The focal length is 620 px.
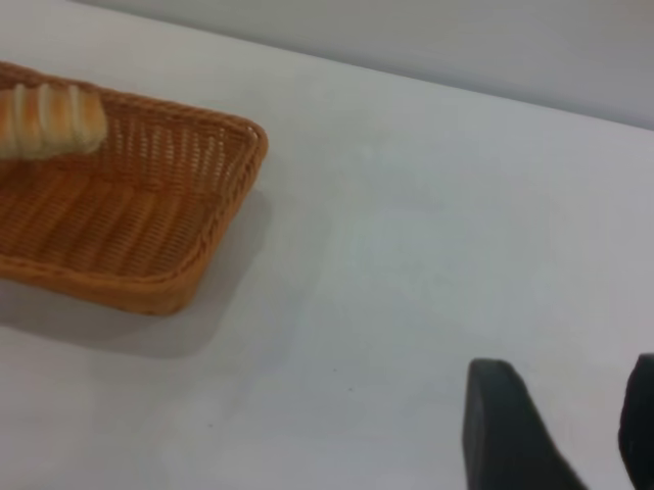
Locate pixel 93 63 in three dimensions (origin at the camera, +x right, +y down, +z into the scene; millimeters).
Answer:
(-267, -218, 734)

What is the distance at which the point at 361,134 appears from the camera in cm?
68.8

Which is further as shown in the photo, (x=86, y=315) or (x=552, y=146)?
(x=552, y=146)

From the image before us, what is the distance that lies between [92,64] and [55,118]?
0.969ft

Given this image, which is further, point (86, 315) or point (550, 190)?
point (550, 190)

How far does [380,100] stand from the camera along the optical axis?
28.66 inches

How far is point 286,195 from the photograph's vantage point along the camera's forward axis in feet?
2.036

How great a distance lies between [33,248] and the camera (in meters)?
0.534

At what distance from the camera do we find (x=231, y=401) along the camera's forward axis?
477 millimetres

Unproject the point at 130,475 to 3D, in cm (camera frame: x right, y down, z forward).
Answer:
(-13.4, 15.8, 43.8)

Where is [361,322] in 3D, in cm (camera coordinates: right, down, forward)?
(3.3, 6.2, 53.0)

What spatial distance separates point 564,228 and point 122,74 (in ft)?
1.692

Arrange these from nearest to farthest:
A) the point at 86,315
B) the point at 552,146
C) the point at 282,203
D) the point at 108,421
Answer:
the point at 108,421 → the point at 86,315 → the point at 282,203 → the point at 552,146

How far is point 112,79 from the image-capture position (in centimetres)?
71.8

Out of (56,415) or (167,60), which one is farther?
(167,60)

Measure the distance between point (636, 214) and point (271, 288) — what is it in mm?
380

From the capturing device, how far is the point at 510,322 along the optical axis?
1.776 feet

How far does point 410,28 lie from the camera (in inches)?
29.01

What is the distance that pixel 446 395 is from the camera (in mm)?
492

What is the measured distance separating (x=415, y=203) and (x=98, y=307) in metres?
0.314

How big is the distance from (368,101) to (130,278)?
39.8 cm

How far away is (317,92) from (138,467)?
0.461 meters

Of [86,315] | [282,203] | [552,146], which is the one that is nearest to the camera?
[86,315]
